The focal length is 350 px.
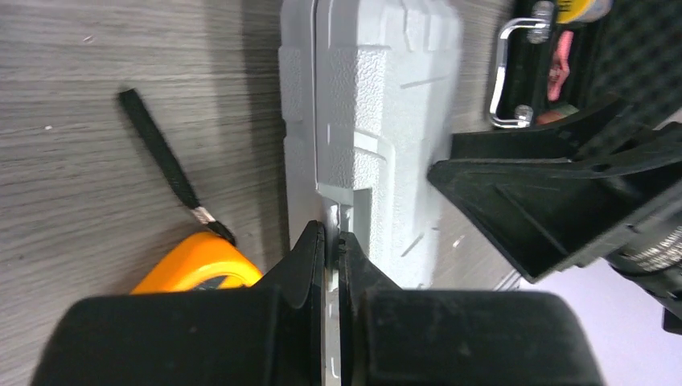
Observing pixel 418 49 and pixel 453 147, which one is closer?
pixel 418 49

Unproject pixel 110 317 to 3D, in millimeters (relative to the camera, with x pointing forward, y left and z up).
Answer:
(33, 22, -12)

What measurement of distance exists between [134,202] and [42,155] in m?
0.034

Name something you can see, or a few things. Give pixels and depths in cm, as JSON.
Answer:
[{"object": "case", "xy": [378, 121], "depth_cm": 13.5}]

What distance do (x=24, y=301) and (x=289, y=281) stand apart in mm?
109

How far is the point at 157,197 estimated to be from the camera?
0.484 ft

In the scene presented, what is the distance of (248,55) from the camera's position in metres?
0.160

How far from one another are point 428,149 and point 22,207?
6.65 inches

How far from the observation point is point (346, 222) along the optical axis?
0.137 metres

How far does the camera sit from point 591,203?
170 mm

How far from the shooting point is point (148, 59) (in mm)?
131

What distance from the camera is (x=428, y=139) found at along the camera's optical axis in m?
0.177

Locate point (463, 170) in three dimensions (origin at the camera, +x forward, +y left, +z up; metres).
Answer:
(0.189, -0.067, 0.012)

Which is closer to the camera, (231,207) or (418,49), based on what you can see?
(418,49)

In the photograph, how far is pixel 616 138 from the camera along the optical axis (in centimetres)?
21.7

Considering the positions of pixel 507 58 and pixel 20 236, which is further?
pixel 507 58

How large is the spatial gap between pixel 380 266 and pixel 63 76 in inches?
5.60

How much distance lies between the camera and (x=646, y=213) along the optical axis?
0.154 metres
